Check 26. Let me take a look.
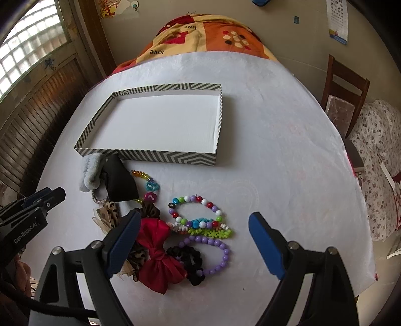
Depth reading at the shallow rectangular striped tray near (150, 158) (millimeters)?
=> 264mm
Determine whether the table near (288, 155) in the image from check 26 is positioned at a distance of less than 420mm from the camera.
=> yes
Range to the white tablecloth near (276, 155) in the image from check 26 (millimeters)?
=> 264mm
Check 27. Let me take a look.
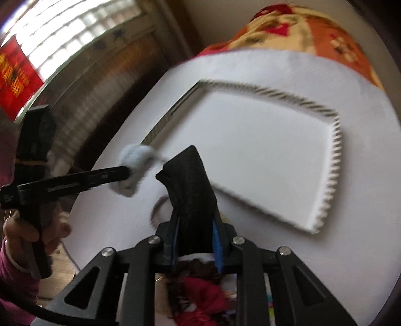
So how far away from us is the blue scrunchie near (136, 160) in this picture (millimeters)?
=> 197mm
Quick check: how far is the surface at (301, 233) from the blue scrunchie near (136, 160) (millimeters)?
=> 246mm
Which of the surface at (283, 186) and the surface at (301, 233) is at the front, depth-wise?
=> the surface at (301, 233)
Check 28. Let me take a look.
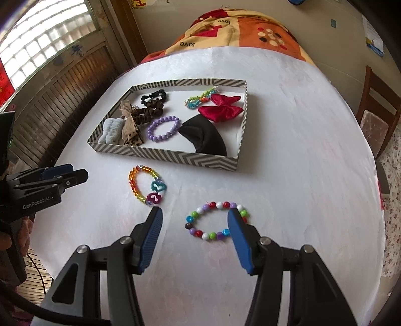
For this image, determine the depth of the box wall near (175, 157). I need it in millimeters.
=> 236mm
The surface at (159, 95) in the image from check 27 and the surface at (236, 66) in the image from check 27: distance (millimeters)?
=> 255mm
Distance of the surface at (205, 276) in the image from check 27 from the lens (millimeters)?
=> 157mm
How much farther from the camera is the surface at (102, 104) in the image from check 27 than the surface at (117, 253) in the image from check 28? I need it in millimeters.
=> 379mm
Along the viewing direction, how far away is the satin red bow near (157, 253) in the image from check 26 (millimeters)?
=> 172mm
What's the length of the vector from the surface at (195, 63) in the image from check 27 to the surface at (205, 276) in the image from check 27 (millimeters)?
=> 524mm
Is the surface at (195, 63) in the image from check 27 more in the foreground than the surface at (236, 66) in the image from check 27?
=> no
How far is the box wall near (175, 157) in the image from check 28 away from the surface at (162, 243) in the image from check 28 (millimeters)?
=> 130mm
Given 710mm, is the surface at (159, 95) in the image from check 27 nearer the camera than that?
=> yes
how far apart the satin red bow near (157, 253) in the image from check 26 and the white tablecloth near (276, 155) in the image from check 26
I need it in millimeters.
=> 261mm
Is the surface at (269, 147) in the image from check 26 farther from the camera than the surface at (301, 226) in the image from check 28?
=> yes
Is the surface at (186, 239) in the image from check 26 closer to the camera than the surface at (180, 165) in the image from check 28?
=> yes
